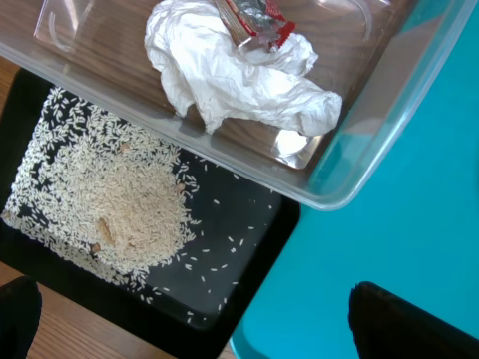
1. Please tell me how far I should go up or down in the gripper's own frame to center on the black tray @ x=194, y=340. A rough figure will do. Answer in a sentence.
In the gripper's frame, the black tray sits relative to its pointing line, up or down, at 21cm down.
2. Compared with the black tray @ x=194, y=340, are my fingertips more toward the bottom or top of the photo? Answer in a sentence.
The fingertips are nearer the top of the photo than the black tray @ x=194, y=340.
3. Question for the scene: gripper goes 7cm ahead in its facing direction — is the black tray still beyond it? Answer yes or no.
Yes.
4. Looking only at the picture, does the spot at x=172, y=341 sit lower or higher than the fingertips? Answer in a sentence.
In the picture, the spot at x=172, y=341 appears lower than the fingertips.
